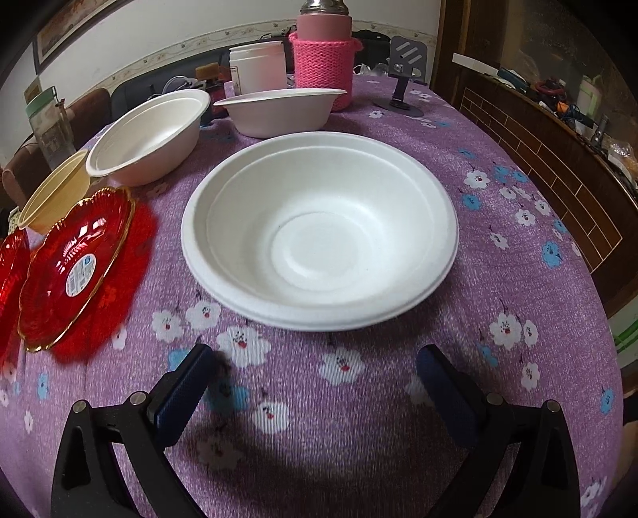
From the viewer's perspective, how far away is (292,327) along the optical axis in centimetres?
7.6

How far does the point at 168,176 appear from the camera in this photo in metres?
0.198

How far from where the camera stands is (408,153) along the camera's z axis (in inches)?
8.16

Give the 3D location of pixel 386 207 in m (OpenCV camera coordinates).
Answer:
(0.042, -0.040, 0.137)

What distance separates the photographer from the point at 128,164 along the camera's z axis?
0.465 feet

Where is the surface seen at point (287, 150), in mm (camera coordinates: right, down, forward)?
(-18, -79, 141)

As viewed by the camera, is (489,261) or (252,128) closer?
(489,261)

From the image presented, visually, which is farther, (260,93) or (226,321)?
(260,93)

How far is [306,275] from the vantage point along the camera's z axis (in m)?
0.132

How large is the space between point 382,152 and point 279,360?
0.430 feet

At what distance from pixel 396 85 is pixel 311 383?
0.413 meters

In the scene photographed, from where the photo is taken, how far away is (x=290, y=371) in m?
0.107

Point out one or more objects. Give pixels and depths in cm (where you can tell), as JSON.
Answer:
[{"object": "white tub", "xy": [258, 66]}, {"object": "wooden cabinet", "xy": [558, 152]}, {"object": "smaller red plate", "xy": [76, 267]}, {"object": "pink knitted sleeve", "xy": [323, 64], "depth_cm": 21.2}, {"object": "phone stand", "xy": [405, 76], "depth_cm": 25.3}]

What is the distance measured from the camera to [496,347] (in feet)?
0.351

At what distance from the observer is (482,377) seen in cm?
9.9

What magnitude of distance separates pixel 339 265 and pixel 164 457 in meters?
0.121

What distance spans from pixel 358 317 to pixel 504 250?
148 millimetres

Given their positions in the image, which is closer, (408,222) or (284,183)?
(408,222)
